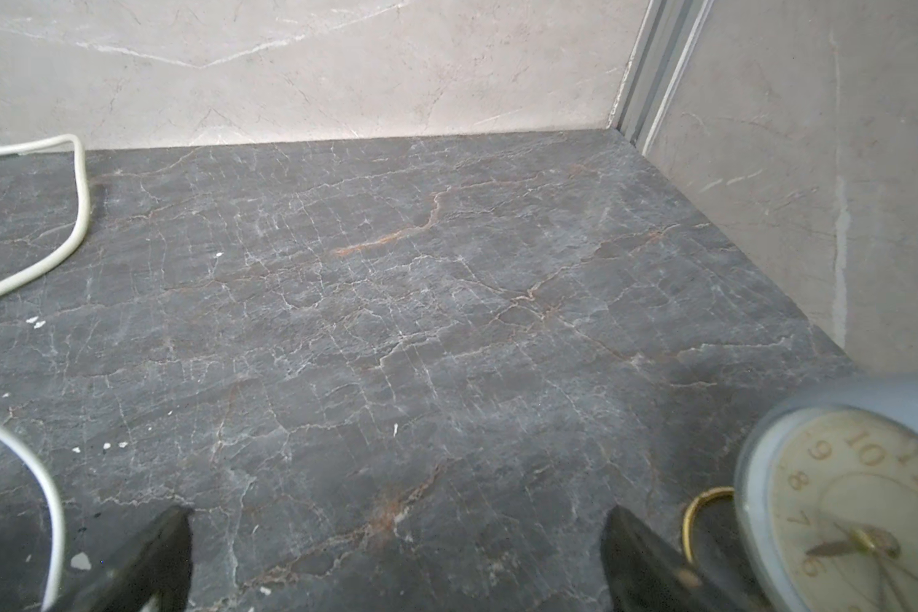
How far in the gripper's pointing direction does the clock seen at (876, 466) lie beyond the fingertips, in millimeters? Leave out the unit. 25
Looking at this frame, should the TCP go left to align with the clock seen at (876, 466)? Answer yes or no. no
